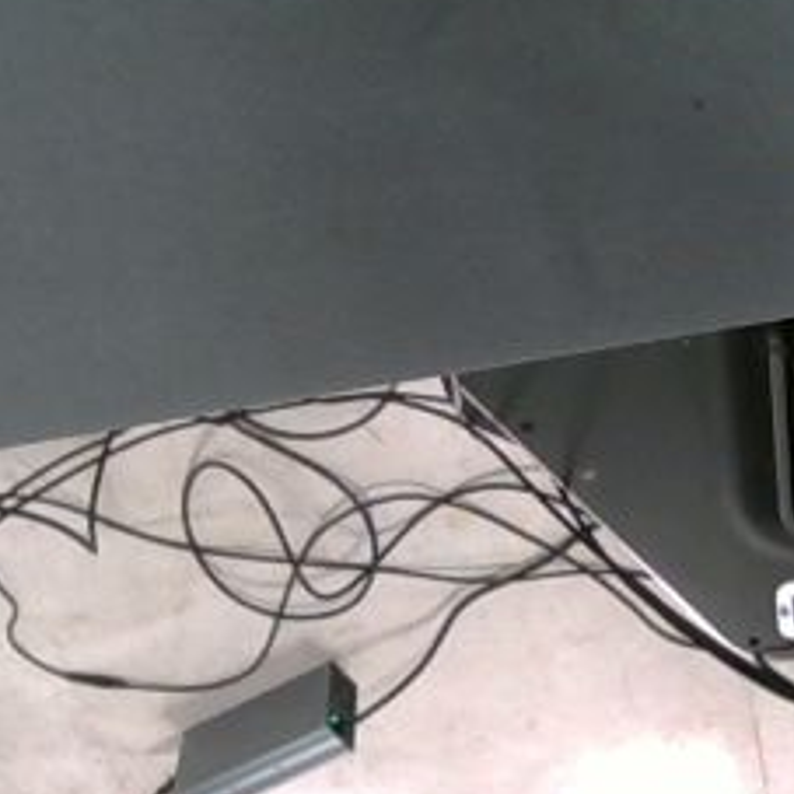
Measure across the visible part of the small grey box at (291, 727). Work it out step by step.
Real size ~ 19.4 cm
Edge pixels: (177, 781), (355, 698)
Apparent size = sqrt((355 - 177)**2 + (781 - 698)**2) = 196 px
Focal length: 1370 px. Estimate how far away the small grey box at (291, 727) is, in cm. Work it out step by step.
Distance from the camera = focal length * real size / apparent size = 1370 * 19.4 / 196 = 135.6 cm
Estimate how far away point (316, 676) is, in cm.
132.1
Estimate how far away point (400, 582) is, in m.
1.258
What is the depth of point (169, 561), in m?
1.247
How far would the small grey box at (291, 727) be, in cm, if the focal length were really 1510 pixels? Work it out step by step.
Distance from the camera = focal length * real size / apparent size = 1510 * 19.4 / 196 = 149.5 cm
